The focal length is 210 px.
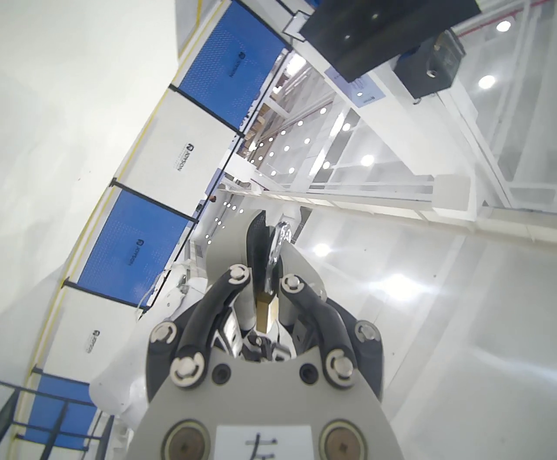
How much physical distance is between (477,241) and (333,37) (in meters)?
4.199

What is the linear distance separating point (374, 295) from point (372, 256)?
34.29 inches

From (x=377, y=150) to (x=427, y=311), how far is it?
3.420m

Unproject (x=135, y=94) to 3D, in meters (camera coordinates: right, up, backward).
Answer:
(-0.255, 0.258, -0.376)

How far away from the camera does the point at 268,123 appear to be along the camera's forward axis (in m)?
6.157

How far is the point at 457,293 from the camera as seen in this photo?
3.455 m

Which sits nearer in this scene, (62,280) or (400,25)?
(400,25)

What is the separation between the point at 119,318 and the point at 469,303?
5512 millimetres

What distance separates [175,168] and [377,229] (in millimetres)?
4329

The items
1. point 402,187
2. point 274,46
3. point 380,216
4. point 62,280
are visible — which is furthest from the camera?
point 380,216

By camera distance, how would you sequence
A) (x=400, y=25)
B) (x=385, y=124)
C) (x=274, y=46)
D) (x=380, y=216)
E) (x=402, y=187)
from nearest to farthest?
(x=400, y=25) < (x=274, y=46) < (x=385, y=124) < (x=402, y=187) < (x=380, y=216)

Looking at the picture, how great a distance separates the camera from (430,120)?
3146mm

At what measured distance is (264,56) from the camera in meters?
2.805

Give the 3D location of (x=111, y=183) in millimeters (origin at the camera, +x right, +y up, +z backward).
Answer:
(-2008, 594, -2546)

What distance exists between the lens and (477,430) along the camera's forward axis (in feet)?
8.491

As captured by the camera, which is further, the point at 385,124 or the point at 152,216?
the point at 385,124

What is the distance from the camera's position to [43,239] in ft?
1.138

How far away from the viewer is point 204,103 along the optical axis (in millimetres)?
2728

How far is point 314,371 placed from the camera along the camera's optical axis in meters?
0.062

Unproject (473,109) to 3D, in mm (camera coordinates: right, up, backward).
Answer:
(3454, 2059, -3239)

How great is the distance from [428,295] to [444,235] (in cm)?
125.5

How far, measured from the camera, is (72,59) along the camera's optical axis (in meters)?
0.189
